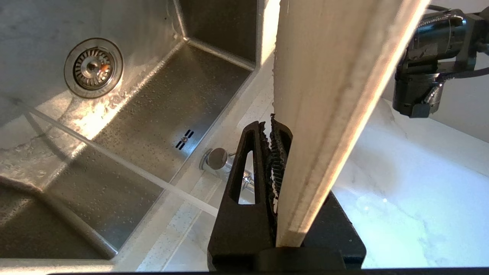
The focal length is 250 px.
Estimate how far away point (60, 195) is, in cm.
45.7
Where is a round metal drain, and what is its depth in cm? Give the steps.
Pixel: (94, 60)
Edges: (93, 38), (93, 97)
Span in pixels = 97 - 38 = 59 px
Actual span ≈ 11.1 cm
Distance from the camera = focal length * actual span / span in pixels = 250 * 11.1 / 59 = 47.0 cm
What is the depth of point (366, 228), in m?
0.534
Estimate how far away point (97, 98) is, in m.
0.486
